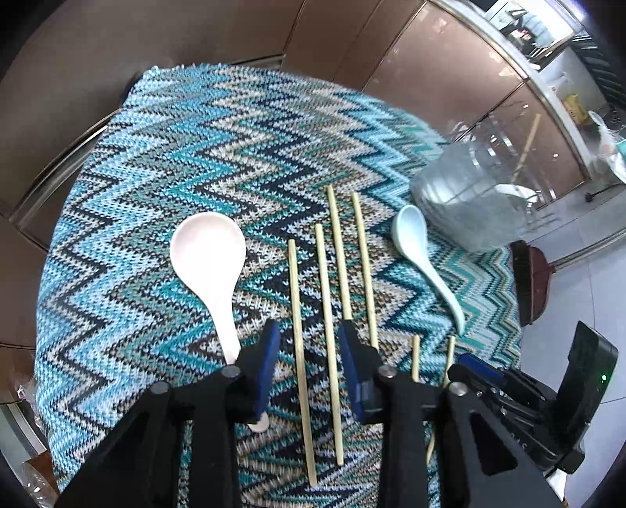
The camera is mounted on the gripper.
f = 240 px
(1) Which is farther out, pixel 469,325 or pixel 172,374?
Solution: pixel 469,325
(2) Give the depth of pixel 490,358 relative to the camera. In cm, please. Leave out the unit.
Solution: 22.2
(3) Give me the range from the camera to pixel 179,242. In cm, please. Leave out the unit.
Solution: 13.4
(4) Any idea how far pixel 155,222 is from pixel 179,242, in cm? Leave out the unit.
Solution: 4.1
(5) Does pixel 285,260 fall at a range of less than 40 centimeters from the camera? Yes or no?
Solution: Yes.
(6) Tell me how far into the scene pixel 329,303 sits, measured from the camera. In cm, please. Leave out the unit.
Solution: 17.3
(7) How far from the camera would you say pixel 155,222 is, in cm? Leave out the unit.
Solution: 15.0
